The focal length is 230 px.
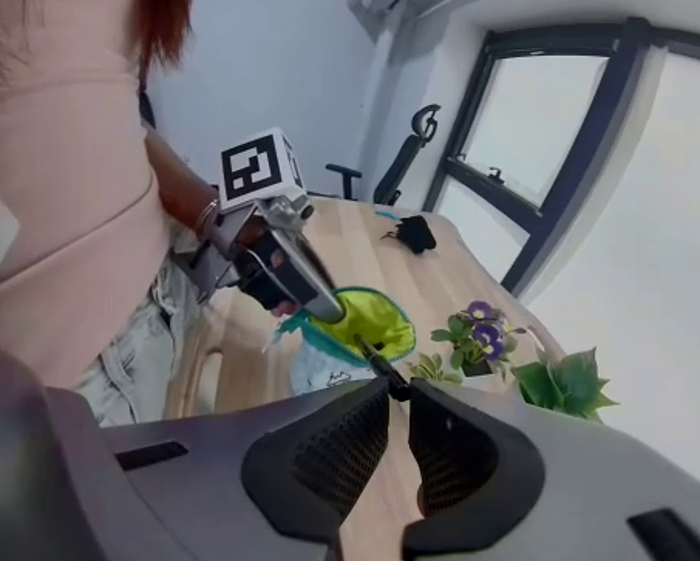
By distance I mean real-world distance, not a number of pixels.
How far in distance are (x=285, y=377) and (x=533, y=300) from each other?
40.06 inches

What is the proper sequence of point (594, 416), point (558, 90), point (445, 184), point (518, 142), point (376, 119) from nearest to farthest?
point (594, 416) < point (558, 90) < point (518, 142) < point (445, 184) < point (376, 119)

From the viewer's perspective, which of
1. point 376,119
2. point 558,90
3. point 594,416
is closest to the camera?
point 594,416

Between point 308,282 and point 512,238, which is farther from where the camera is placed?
point 512,238

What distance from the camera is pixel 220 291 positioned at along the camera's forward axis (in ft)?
1.43

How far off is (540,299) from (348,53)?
2201 mm

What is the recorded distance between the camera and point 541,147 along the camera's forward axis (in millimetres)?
703

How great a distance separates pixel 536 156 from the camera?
73.7 centimetres

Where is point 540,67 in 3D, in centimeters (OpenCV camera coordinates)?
(83.5, -101.3, 60.0)

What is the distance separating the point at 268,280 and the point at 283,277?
24 mm

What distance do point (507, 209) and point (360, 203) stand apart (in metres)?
0.68

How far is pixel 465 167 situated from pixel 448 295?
3.482 feet

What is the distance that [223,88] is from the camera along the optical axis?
1494 millimetres

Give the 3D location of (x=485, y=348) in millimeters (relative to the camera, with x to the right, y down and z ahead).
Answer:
(175, 93, 267)

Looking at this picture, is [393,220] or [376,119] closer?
[393,220]

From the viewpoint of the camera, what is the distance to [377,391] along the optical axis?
0.331ft

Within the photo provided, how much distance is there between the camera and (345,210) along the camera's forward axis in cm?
80.4

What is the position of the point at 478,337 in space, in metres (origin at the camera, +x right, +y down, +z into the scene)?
(0.166, 0.079, 0.273)

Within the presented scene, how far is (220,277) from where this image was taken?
206mm

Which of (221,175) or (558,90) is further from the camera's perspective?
(558,90)

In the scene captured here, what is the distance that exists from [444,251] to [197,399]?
2.329 ft

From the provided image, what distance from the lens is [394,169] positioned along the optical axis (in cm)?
111.1

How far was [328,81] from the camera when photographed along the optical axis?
5.119ft
